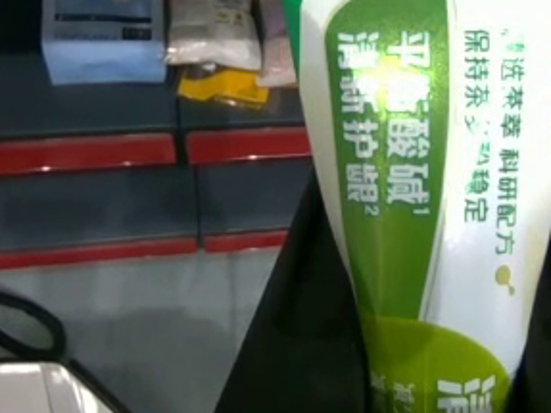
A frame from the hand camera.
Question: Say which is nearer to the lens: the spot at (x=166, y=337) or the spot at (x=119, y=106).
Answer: The spot at (x=119, y=106).

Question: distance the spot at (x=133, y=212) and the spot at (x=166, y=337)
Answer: Roughly 234 mm.

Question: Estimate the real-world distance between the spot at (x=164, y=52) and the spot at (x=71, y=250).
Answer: Roughly 505 mm.

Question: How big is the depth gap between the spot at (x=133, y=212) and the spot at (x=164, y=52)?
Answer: Roughly 395 mm.

